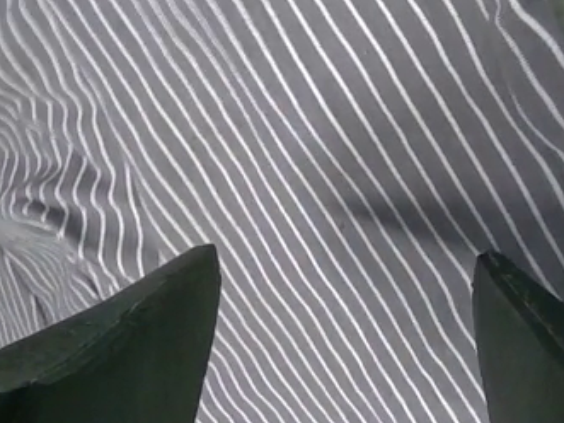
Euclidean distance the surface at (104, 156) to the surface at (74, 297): 7.2 centimeters
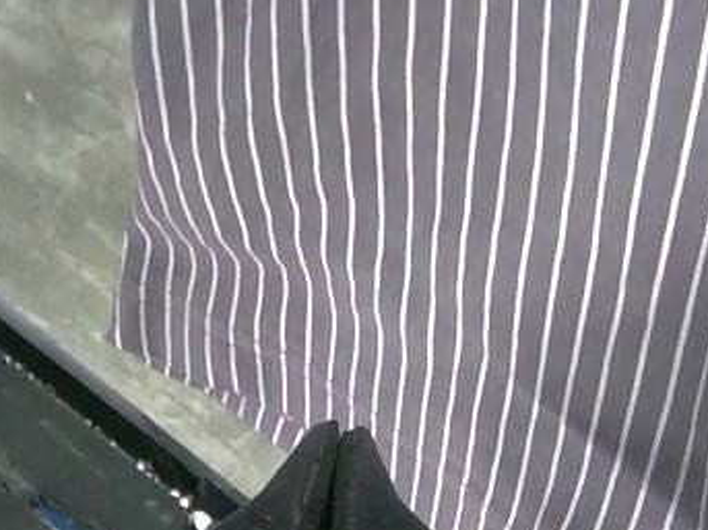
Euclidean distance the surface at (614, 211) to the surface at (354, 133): 5.8 centimeters
